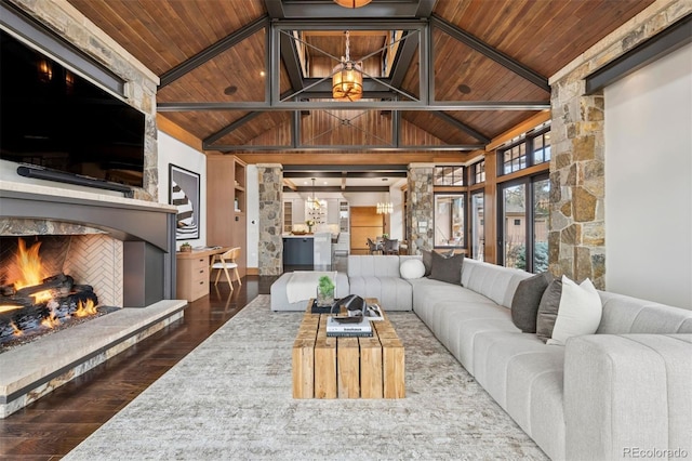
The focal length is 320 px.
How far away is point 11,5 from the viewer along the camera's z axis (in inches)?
95.8

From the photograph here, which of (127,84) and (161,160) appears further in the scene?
(161,160)

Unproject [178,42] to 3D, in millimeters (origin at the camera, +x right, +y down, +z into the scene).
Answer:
(-2080, -2335, 4043)

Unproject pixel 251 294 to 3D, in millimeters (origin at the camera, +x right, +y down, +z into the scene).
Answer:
(-1595, 1085, 5477)

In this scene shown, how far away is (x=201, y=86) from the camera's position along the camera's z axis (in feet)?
16.8

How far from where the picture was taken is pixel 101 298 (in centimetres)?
358

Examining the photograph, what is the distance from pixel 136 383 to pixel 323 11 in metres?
4.47

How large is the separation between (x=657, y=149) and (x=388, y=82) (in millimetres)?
4675

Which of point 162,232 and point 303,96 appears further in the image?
point 303,96

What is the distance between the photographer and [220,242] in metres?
7.05

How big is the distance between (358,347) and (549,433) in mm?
1071

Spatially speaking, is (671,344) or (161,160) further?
(161,160)

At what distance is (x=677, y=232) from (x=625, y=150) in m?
1.01

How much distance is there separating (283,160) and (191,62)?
3804 millimetres

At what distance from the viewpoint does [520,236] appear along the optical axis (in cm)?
614

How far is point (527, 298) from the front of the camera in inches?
90.4

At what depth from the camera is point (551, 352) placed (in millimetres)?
1885

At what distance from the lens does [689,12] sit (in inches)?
101

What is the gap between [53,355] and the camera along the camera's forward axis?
91.4 inches

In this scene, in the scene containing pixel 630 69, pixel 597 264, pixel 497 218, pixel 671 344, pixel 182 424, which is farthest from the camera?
pixel 497 218

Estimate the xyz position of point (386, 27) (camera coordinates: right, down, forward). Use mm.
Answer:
(549, -2743, 4395)

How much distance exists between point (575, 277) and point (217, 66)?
566cm

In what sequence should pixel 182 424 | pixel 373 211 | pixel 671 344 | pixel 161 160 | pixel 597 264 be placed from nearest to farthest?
pixel 671 344, pixel 182 424, pixel 597 264, pixel 161 160, pixel 373 211
